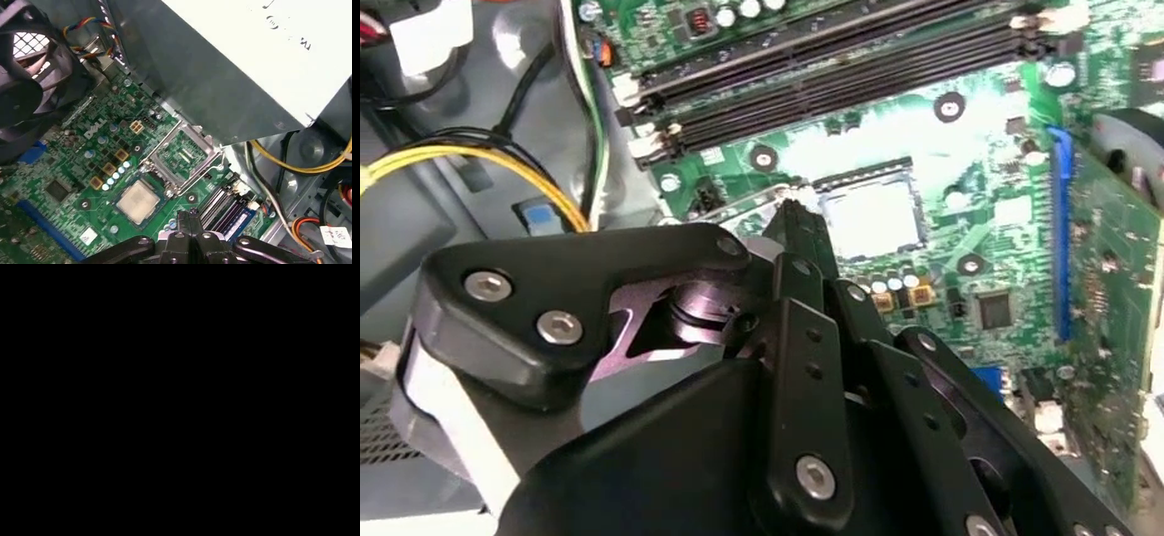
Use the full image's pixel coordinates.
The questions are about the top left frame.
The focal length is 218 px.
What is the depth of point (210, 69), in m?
0.11
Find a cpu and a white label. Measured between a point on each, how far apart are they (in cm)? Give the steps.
Cpu: pixel (138, 199), depth ≈ 21.1 cm
White label: pixel (247, 66), depth ≈ 9.1 cm
Offset across the image ≈ 11.3 cm
Depth offset = 21.1 − 9.1 = 12.0 cm
Distance = √(offset across the image² + depth offset²) = √(11.3² + 12.0²) = 16.5 cm
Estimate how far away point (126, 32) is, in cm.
15.6
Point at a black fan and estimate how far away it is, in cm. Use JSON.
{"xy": [32, 71], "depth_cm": 13.3}
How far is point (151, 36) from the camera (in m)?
0.13
